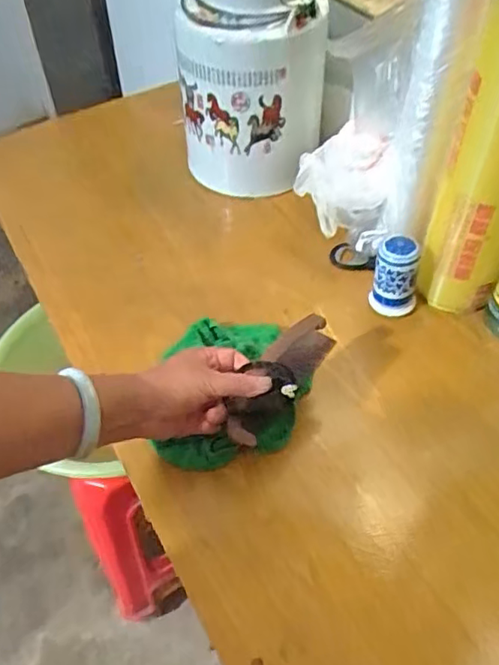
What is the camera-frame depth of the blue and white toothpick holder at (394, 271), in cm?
64.0
